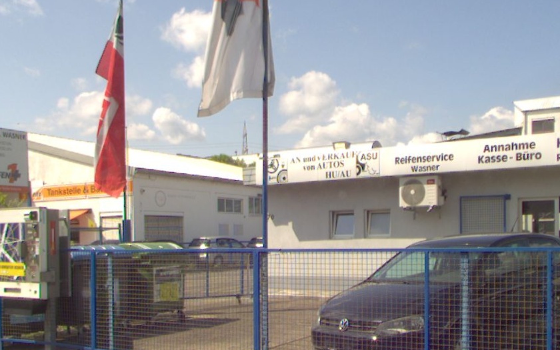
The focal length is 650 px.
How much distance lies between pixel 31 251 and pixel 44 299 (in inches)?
22.4

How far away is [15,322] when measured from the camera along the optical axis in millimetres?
8203

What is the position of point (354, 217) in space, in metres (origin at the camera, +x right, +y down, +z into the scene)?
(2.02, 1.12, 17.77)

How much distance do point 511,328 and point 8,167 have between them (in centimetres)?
871

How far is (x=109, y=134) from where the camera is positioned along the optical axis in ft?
43.5

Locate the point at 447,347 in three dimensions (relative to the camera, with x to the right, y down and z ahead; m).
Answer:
(1.55, 1.54, 5.93)

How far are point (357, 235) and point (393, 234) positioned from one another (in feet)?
3.14

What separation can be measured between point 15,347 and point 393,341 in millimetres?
6328

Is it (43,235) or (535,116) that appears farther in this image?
(535,116)

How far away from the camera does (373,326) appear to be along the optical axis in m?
5.74

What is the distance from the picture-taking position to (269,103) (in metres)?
6.42

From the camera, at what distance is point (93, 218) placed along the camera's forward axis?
31.6m

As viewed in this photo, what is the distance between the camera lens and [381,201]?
15.7m

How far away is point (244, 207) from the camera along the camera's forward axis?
3756 centimetres

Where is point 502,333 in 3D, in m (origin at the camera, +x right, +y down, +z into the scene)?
(1.74, 1.18, 5.00)

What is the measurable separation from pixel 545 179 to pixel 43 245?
34.2 feet

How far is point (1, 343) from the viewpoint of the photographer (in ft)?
27.3

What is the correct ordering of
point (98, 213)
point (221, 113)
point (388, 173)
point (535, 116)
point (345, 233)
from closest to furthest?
point (221, 113) → point (388, 173) → point (345, 233) → point (98, 213) → point (535, 116)

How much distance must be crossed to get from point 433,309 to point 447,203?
9953mm

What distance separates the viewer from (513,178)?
46.4 feet

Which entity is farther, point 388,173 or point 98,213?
point 98,213

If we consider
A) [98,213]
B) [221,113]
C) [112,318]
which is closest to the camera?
[221,113]

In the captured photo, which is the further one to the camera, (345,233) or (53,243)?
(345,233)
